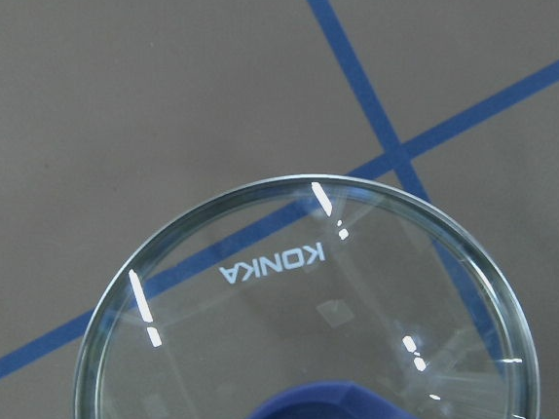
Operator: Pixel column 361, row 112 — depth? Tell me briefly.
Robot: I'd say 23.7 cm.
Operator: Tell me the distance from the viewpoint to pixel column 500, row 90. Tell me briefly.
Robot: Estimated at 23.8 cm.
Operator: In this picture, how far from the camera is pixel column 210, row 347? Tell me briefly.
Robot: The depth is 22.6 cm.
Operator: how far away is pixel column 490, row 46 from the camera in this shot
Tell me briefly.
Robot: Pixel column 490, row 46 sits about 23.6 cm away.
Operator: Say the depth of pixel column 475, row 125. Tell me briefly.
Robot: Pixel column 475, row 125 sits about 23.9 cm away.
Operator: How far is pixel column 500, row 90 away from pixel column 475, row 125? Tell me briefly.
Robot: Somewhere around 2.3 cm.
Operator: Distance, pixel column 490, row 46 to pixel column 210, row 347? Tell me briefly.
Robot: Straight line: 21.3 cm.
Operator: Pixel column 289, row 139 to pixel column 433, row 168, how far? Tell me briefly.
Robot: 7.9 cm or so.
